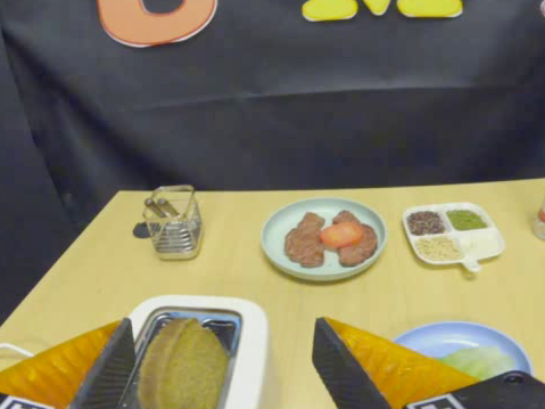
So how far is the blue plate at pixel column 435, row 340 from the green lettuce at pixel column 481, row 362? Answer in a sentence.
Measured in 3D, the distance from the blue plate at pixel column 435, row 340 to the green lettuce at pixel column 481, row 362 is 7.6cm.

